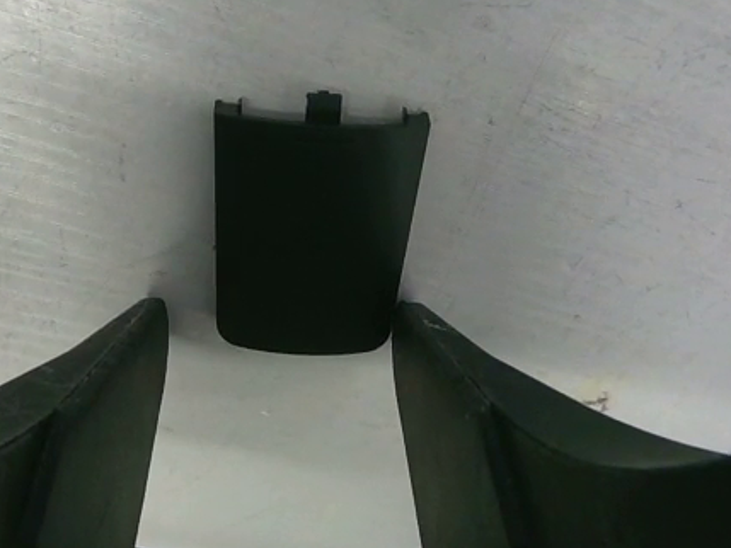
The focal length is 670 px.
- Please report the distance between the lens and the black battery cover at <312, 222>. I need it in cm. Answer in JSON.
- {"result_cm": 13.0}
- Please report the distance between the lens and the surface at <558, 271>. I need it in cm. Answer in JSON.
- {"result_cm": 14.8}
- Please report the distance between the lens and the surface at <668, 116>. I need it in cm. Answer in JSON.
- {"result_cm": 12.6}
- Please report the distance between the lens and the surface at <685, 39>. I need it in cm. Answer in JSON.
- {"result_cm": 11.7}
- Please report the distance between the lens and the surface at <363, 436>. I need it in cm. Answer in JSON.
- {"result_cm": 17.9}
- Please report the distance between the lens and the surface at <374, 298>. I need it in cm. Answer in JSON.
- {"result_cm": 14.4}
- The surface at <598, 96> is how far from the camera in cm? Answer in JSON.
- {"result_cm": 12.3}
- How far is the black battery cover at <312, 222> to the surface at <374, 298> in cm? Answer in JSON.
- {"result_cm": 2.4}
